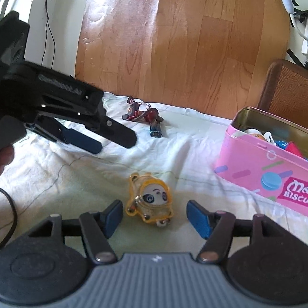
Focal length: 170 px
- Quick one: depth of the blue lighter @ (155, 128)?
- Roughly 13.3 in
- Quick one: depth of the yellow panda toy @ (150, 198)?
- Roughly 5.7 in
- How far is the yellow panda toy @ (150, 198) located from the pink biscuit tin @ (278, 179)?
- Roughly 6.3 in
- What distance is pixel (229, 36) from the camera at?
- Roughly 15.5 in
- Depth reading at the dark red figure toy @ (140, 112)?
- Roughly 15.1 in
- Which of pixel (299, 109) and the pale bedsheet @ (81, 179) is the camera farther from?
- Pixel (299, 109)
